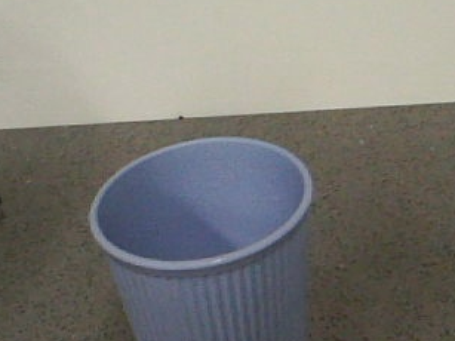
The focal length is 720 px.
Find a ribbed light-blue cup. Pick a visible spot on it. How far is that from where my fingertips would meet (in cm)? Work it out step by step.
Where the fingertips would meet: pixel (261, 281), depth ≈ 11.7 cm
Ribbed light-blue cup: pixel (200, 226), depth ≈ 30.9 cm
Ahead = object depth - fingertip depth = 30.9 - 11.7 = 19.2 cm
Right of the fingertips ≈ -2.5 cm
Down from the fingertips ≈ 2.9 cm
Total distance = sqrt(ahead^2 + right^2 + down^2) = sqrt(19.2^2 + (-2.5)^2 + 2.9^2) = 19.6 cm
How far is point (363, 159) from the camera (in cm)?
48.2
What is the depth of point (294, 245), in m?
0.252
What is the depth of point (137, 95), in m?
0.561
